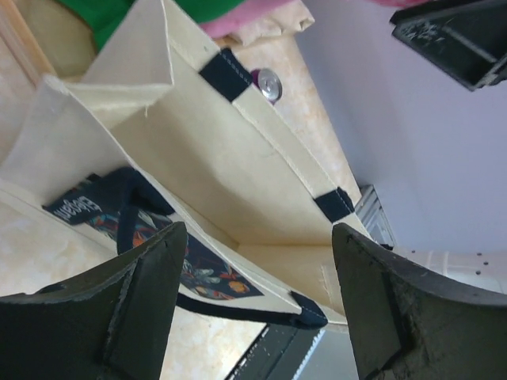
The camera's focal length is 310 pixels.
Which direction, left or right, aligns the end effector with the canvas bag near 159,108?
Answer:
left
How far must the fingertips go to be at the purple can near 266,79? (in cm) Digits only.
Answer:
38
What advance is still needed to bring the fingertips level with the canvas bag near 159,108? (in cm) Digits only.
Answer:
17
